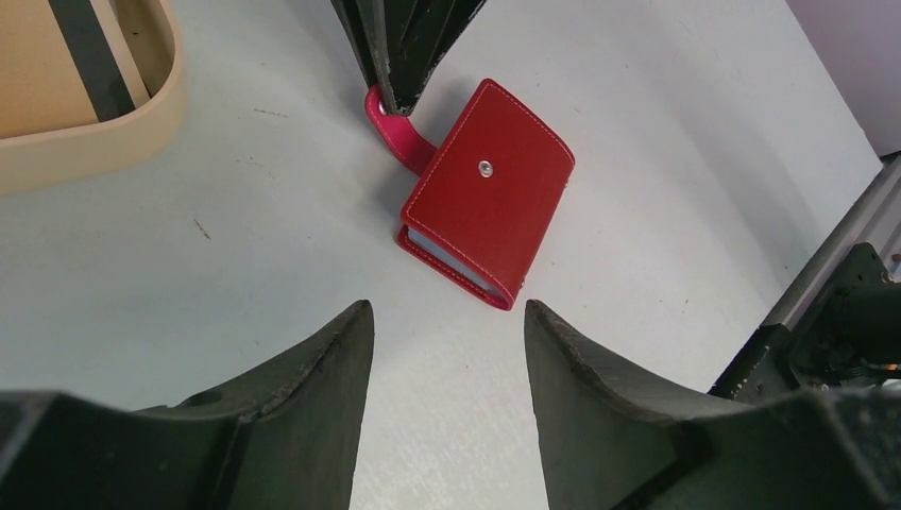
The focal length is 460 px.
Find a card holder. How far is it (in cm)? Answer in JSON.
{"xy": [477, 213], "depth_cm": 22.9}
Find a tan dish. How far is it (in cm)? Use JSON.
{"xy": [54, 156], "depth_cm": 15.7}
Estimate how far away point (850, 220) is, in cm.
44.2
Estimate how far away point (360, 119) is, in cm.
24.4
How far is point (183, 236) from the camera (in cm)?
19.5
